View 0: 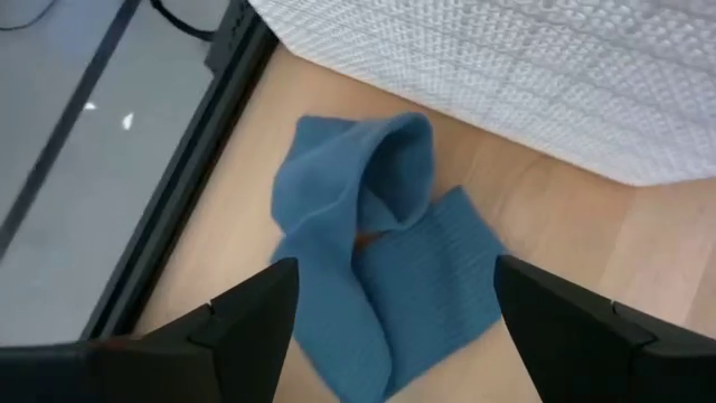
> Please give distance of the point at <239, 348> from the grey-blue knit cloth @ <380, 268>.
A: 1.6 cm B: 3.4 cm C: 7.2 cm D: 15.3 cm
D
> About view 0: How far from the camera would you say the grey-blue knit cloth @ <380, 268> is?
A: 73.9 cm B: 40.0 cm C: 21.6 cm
C
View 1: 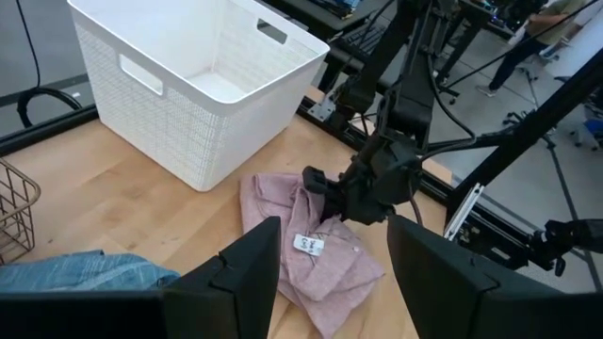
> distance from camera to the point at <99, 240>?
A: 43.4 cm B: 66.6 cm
A
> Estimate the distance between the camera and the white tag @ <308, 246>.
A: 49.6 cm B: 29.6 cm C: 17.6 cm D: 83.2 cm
A
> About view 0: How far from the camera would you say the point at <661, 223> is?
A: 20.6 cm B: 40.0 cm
A
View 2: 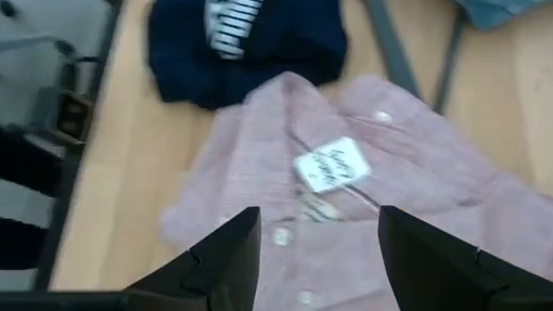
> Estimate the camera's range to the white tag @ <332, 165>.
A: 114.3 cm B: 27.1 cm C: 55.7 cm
B
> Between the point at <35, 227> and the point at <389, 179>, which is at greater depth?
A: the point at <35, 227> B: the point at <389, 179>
A
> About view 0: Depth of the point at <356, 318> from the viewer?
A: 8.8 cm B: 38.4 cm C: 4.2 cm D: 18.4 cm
D
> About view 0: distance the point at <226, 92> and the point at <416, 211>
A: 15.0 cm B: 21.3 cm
A
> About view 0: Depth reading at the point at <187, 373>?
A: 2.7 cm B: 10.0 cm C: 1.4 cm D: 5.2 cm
D
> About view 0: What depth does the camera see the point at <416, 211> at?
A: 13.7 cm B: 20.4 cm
B
